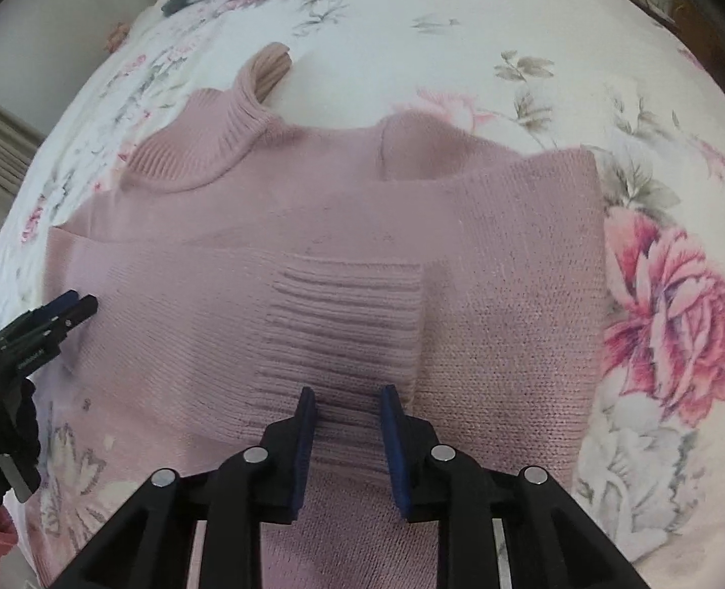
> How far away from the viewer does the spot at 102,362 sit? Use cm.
Around 17.1 cm
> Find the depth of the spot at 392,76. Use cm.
Around 18.1 cm
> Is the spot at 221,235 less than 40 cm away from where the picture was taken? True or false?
True
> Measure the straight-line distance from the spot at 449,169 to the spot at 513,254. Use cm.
Around 5.5 cm
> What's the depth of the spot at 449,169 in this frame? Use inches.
Around 5.4 in
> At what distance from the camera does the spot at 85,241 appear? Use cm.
Around 22.8 cm
